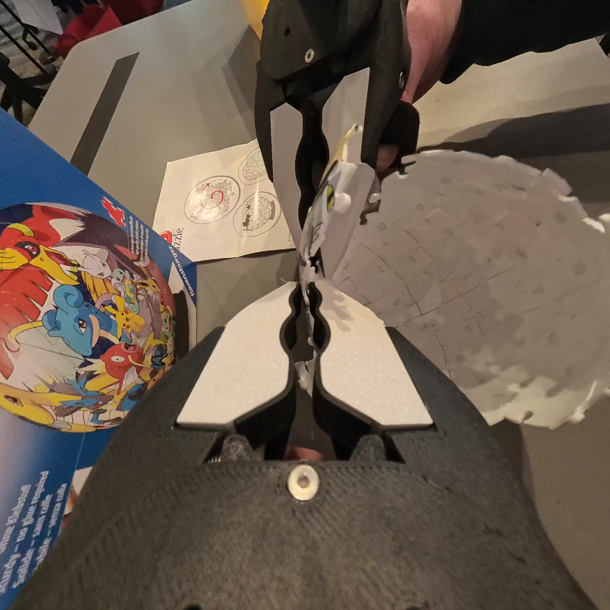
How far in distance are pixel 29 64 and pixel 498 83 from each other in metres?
3.91

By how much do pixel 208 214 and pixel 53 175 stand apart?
140 millimetres

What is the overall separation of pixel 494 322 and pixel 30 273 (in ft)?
0.68

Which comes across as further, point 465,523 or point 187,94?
point 187,94

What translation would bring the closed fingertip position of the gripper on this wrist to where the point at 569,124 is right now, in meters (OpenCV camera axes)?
(0.214, -0.136, 0.065)

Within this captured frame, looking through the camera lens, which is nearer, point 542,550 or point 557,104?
point 542,550

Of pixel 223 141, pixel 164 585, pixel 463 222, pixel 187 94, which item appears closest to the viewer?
pixel 164 585

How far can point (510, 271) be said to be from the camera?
0.11 metres

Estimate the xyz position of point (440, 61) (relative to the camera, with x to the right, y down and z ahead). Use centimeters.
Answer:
(8.4, -15.1, 15.9)

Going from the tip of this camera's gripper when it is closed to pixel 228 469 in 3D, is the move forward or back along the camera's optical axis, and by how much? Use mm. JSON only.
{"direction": "back", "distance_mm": 92}

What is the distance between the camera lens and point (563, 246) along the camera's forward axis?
9.3 centimetres

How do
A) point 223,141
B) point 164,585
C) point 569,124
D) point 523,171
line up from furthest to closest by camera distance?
point 223,141, point 569,124, point 523,171, point 164,585

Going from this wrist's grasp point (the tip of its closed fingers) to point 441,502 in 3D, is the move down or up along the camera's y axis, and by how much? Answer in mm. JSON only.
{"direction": "down", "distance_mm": 46}

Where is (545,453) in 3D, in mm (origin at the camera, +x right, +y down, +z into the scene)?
(134, 83, 143)

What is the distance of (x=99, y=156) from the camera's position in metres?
0.35

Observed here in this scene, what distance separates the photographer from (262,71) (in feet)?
0.50

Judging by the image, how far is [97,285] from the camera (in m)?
0.14

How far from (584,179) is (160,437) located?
11.87 inches

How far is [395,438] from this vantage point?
2.37 inches

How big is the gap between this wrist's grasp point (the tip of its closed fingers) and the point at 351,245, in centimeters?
3.5

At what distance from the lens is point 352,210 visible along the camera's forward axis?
5.24 inches

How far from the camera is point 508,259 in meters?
0.11

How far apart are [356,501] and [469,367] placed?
4.29 inches

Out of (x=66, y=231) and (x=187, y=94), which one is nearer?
(x=66, y=231)

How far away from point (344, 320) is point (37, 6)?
3708 mm

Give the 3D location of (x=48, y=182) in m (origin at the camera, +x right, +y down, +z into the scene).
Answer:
(-0.128, -0.061, 0.127)

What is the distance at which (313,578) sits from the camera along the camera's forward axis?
38 mm
